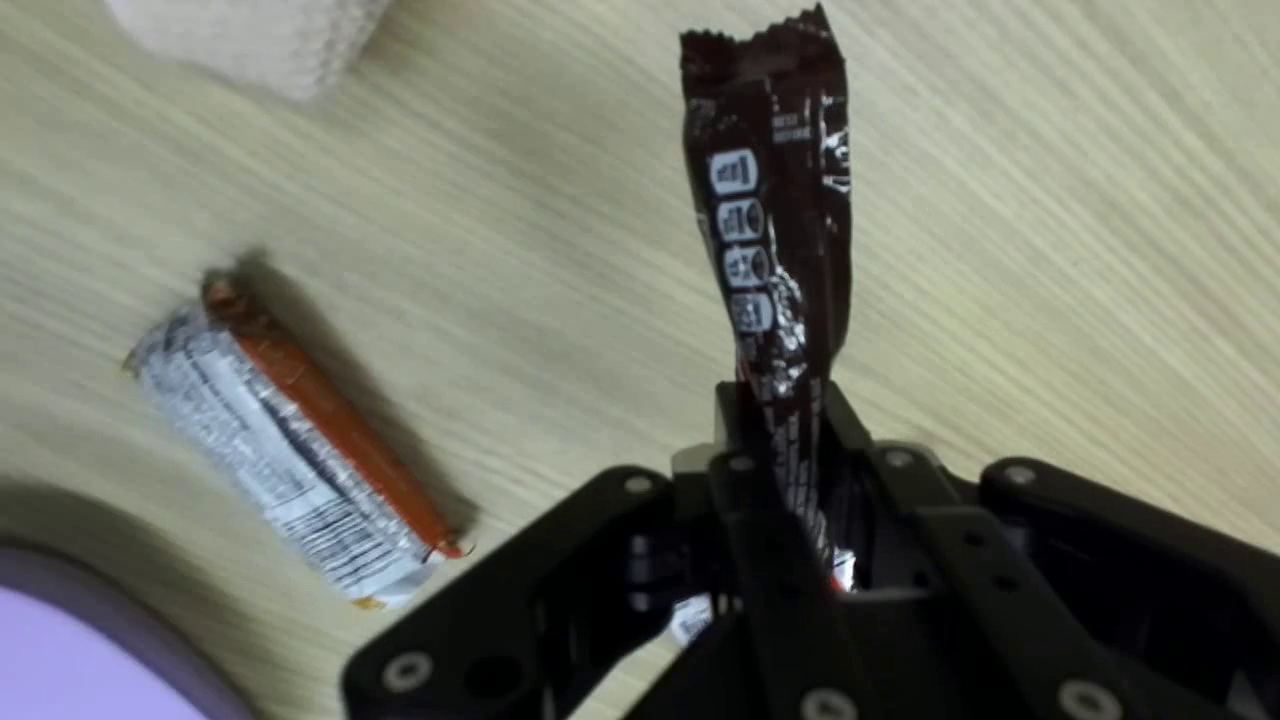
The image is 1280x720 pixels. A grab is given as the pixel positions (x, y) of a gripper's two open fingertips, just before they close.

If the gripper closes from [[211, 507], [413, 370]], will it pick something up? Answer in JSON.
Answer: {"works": true}

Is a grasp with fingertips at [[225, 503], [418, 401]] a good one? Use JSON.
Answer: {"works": true}

